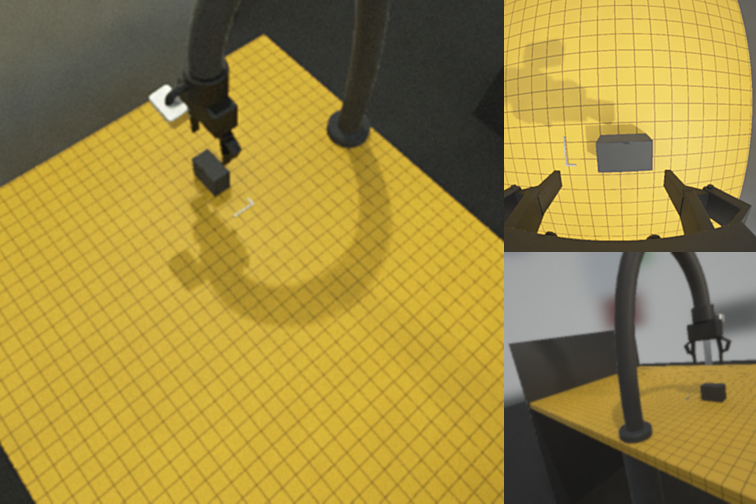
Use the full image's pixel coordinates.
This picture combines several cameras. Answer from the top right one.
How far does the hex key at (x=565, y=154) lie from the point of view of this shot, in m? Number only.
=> 0.244
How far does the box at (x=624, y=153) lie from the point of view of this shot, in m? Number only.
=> 0.198
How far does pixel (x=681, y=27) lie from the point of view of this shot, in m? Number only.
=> 0.233
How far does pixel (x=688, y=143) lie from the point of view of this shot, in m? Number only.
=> 0.258
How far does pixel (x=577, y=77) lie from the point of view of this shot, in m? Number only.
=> 0.234
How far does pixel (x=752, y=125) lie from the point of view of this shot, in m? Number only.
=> 0.448
